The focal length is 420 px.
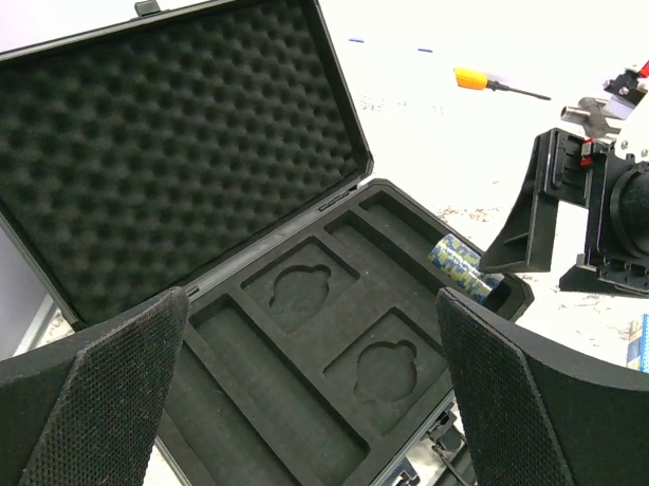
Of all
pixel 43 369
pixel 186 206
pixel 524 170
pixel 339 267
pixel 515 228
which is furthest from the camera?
pixel 524 170

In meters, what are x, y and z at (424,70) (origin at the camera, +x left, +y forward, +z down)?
(-0.161, 0.665, -0.279)

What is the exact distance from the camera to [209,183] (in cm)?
38.1

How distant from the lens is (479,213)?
523mm

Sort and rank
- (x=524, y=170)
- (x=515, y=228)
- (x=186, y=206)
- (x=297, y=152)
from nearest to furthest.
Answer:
(x=515, y=228)
(x=186, y=206)
(x=297, y=152)
(x=524, y=170)

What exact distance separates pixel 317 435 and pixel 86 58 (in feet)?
1.083

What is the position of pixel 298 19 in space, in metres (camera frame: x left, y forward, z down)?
(0.026, 0.413, -0.224)

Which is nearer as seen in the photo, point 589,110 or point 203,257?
point 203,257

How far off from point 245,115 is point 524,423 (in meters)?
0.369

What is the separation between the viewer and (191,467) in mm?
276

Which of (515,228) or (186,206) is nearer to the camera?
(515,228)

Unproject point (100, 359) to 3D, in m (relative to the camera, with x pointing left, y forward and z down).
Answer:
(0.051, 0.094, 0.027)

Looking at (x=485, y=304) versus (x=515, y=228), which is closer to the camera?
(x=515, y=228)

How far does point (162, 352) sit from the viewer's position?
0.129 meters

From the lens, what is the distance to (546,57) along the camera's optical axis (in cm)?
68.0

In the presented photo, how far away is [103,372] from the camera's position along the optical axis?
9.5cm

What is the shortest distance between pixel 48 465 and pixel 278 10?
0.419m

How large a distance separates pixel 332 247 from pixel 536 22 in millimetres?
534

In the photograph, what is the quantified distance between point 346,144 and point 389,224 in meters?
0.103

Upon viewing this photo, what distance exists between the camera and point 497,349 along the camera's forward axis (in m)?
0.097

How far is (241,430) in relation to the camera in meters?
0.309

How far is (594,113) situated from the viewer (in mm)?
662

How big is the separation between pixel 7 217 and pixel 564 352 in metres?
0.337
